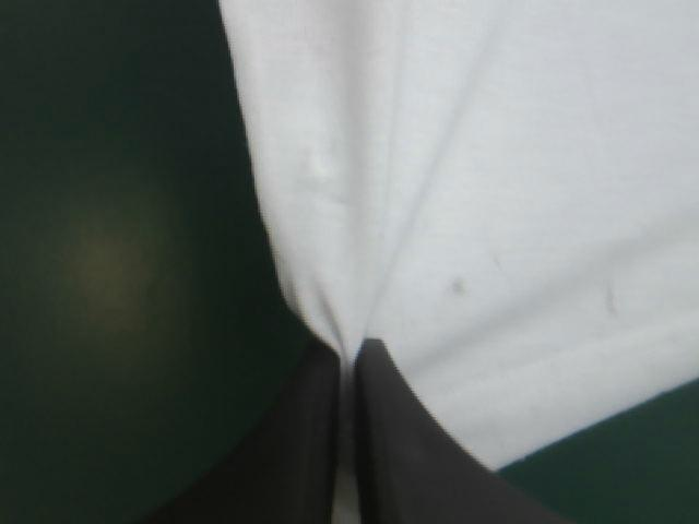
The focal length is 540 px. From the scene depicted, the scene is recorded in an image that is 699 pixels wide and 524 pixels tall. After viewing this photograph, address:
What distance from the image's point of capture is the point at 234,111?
0.22 metres

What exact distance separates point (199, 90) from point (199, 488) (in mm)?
183

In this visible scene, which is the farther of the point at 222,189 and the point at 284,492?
the point at 222,189

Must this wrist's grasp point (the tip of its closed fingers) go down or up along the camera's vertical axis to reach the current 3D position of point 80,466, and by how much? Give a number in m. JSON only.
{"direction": "down", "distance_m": 0.067}

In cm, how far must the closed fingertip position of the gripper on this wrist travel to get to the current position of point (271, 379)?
11.9

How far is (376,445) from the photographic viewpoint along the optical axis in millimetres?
77

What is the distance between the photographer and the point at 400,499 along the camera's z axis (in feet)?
0.20

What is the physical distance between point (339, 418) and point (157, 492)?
0.548ft

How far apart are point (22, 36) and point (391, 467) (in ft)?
0.75

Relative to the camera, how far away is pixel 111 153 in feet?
0.73

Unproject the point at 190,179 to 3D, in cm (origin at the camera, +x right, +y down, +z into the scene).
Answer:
(-6.4, -2.3, 22.3)

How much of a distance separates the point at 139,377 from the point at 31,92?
4.89 inches

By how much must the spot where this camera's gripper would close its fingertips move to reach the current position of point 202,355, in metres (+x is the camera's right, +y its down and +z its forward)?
(-0.062, 0.019, 0.108)

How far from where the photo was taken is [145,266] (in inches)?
8.87

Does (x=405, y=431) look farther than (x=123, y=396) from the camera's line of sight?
No

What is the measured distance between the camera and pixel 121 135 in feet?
0.73

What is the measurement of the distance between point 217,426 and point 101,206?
0.10 m

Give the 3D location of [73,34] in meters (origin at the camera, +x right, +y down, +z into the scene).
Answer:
(-0.109, -0.081, 0.219)

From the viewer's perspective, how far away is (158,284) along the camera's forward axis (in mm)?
226

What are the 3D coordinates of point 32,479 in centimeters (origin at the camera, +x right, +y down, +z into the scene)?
(-13.2, 10.4, 23.1)

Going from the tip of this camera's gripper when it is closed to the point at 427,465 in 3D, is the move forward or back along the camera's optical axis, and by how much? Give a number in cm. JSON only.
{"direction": "back", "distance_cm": 4.9}

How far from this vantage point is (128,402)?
229mm

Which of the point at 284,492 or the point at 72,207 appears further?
the point at 72,207

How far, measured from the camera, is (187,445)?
0.23 metres

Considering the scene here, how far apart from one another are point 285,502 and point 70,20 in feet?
0.72
